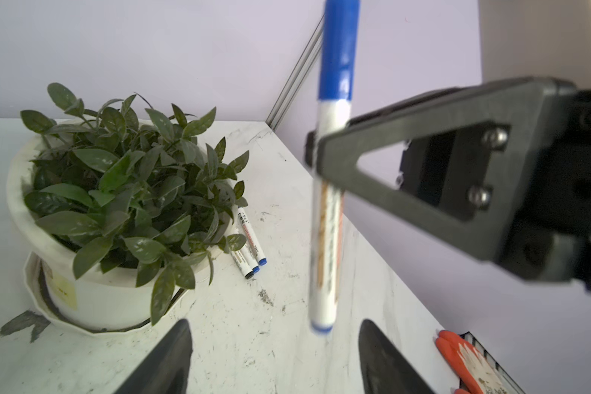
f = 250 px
[INFO] tool-frame planar TCP move to the white pen seen at x=343, y=3: Right 2.6 cm and up 10.3 cm
[INFO] the potted plant distance along gripper axis: 7.3 cm
[INFO] the white pen seen at x=343, y=3 forward offset from the fingertips along the gripper's pointing direction: 5.1 cm
[INFO] lateral and vertical fingertip move to the potted plant: Left 9.2 cm and up 1.5 cm
